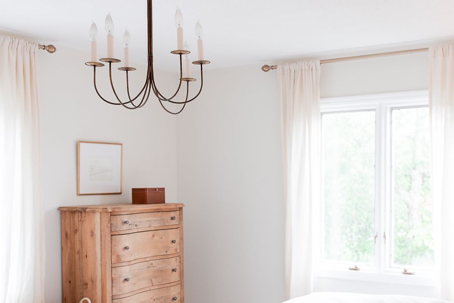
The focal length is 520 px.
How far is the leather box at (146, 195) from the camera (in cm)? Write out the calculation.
Opposite edges: (131, 196), (165, 195)
True size ≈ 28.4 cm
Size in pixels = sqrt((165 - 131)^2 + (196 - 195)^2) = 34 px
Depth = focal length * true size / size in pixels = 520 * 28.4 / 34 = 434.4 cm
